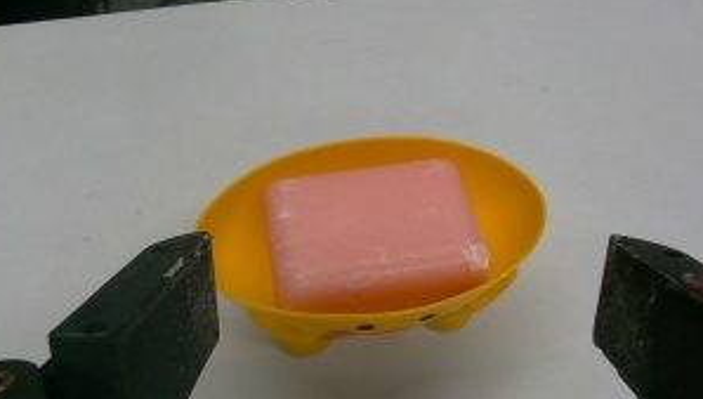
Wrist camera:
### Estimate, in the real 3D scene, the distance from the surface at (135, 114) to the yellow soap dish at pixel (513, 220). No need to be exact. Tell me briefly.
approx 8 in

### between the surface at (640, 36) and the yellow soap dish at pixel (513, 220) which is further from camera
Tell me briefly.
Probably the surface at (640, 36).

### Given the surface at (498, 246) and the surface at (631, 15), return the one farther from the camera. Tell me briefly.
Looks like the surface at (631, 15).

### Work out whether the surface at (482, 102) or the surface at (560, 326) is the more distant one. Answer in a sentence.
The surface at (482, 102) is the more distant one.

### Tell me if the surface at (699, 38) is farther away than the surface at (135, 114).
Yes

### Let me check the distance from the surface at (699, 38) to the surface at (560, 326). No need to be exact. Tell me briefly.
roughly 10 in

